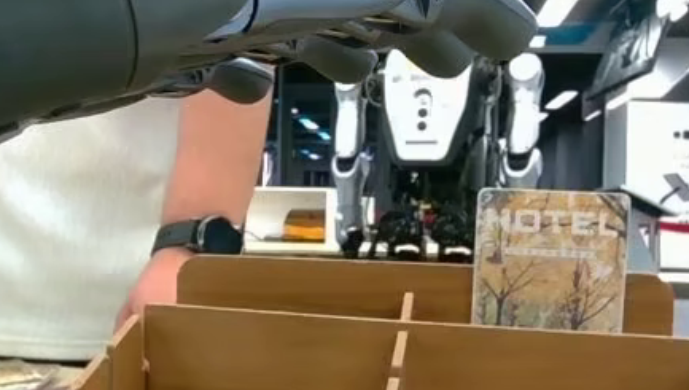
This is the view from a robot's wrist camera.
Of the spot at pixel (519, 204) and the spot at pixel (161, 137), the one farther from the camera is the spot at pixel (161, 137).
From where the picture was taken, the upright hotel key card at pixel (551, 261) is about 24 centimeters away.
The straight-line distance between the upright hotel key card at pixel (551, 261) and the spot at pixel (494, 273) is 2 centimeters.
The distance from the camera to the spot at pixel (516, 263) is 24 centimeters.
Of the pair the spot at pixel (10, 304) and the spot at pixel (494, 273), the one farther out is the spot at pixel (10, 304).
